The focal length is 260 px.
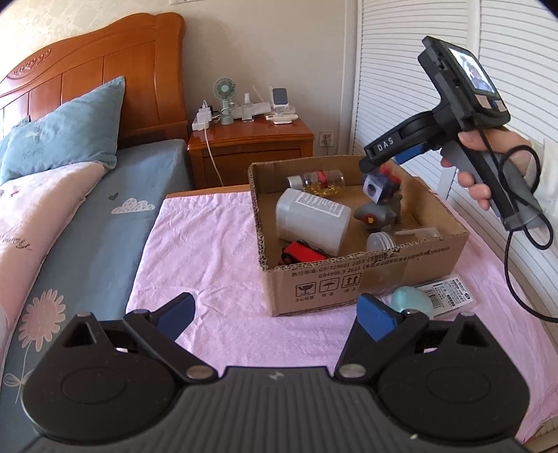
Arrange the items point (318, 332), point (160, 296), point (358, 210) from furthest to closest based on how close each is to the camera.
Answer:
point (358, 210)
point (160, 296)
point (318, 332)

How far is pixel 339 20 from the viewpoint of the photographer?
0.938 m

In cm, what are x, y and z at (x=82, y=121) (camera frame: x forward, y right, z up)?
(69.9, -72.5, 41.9)

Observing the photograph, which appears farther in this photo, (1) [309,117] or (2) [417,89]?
(1) [309,117]

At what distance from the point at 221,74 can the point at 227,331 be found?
117.0 cm

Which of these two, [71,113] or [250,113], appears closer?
[71,113]

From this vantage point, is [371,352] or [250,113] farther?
[250,113]

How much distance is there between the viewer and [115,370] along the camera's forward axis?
0.053m

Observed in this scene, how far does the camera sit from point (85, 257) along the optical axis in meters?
0.459

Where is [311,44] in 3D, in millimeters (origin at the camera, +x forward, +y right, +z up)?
(1017, 170, 925)

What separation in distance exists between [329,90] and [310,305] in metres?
1.253

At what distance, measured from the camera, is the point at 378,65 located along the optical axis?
89.9 cm

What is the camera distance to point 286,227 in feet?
1.033

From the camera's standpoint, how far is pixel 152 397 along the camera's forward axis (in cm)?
4.6

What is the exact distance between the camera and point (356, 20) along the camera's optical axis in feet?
3.014

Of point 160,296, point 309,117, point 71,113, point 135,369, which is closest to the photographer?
point 135,369

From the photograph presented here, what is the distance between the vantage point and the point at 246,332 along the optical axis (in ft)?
0.858

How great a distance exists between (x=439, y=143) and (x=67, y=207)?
2.668 ft

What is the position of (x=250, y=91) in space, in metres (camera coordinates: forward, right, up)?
(1.122, -0.128, 0.687)

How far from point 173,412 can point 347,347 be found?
217mm

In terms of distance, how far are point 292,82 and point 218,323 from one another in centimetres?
122.0

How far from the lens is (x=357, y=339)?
230mm

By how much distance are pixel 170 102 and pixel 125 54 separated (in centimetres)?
33.4
